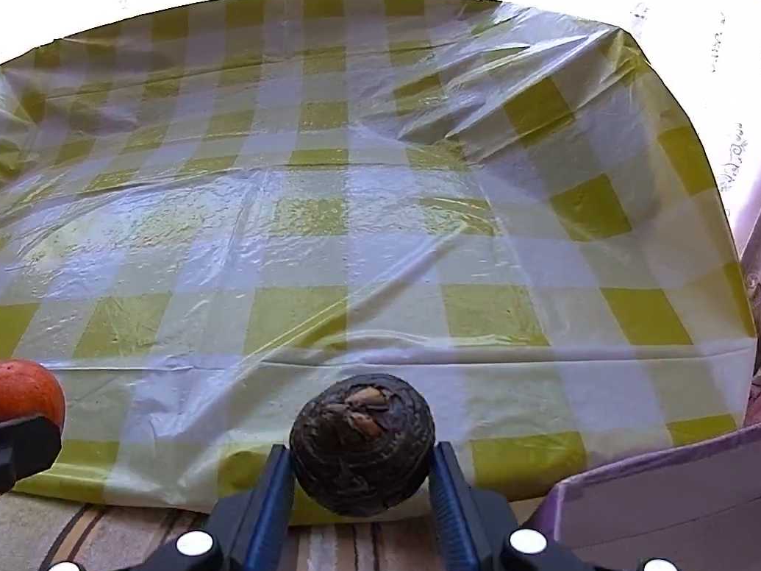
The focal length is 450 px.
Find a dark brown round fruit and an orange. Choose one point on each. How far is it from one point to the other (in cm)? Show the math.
Dark brown round fruit: at (363, 438), depth ≈ 10.9 cm
Orange: at (12, 388), depth ≈ 10.8 cm
Gap in the image plane ≈ 10.8 cm
Depth gap = 10.9 − 10.8 = 0.1 cm
Distance = √(gap in the image plane² + depth gap²) = √(10.8² + 0.1²) = 10.8 cm
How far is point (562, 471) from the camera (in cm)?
18.9
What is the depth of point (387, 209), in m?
0.337
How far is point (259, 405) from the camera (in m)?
0.212
